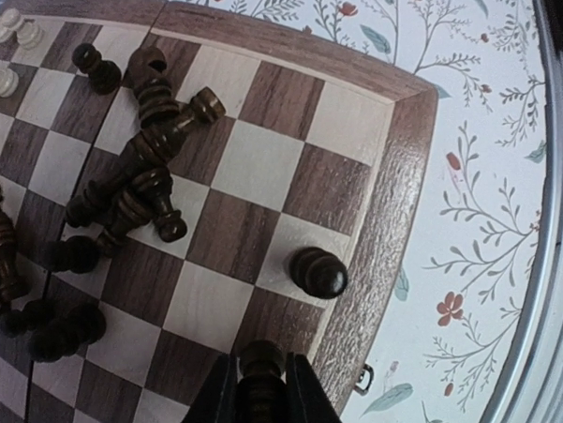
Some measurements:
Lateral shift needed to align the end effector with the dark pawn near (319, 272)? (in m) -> About 0.016 meters to the right, I think.
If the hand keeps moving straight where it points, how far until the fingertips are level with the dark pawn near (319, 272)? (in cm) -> 0.6 centimeters from the fingertips.
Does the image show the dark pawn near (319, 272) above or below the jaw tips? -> The dark pawn near (319, 272) appears above the jaw tips in the image.
